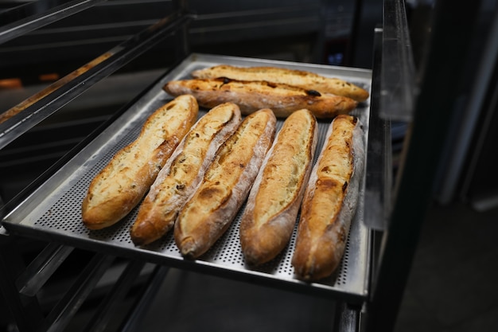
What is the distance between the camera and the golden brown baguette @ 261,96, in millimetres?

1157 mm.

Estimate the actual length of the golden brown baguette @ 261,96. (in millimetres)

365 mm.

In this image, is the golden brown baguette @ 261,96 narrower than 100 mm?

Yes.

